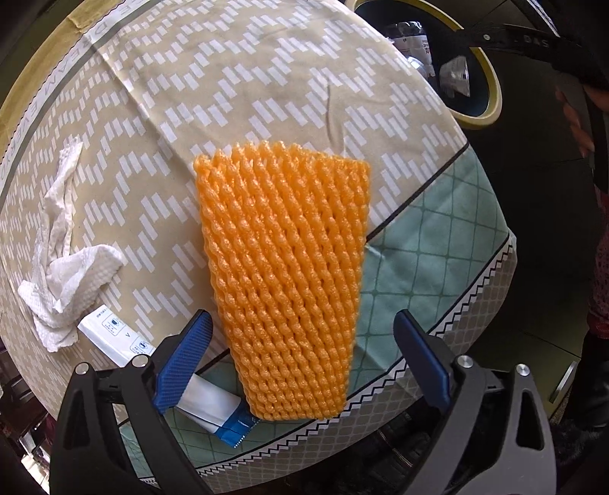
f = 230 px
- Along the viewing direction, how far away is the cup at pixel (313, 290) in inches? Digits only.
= Not in the image
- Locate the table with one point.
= (266, 76)
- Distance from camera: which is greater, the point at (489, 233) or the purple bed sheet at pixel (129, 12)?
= Can't see any purple bed sheet
